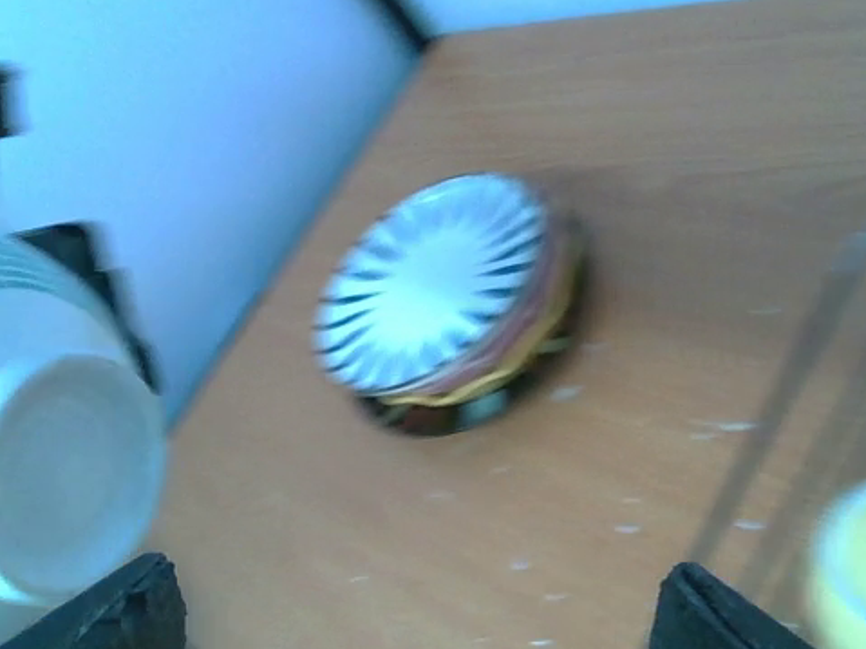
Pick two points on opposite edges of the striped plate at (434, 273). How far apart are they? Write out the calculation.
True span ≈ 20.3 cm
Opposite edges: (331, 376), (523, 185)
Span in pixels = √((523 - 331)² + (376 - 185)²) = 271 px
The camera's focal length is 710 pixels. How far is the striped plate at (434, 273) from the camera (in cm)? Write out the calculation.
Distance from the camera = focal length × true span / span in pixels = 710 × 20.3 / 271 = 53.2 cm
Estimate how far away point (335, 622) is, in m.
0.51
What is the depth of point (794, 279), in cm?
43.4
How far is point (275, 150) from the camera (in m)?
0.84
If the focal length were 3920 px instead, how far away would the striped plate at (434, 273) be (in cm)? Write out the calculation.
Distance from the camera = focal length × true span / span in pixels = 3920 × 20.3 / 271 = 293.6 cm
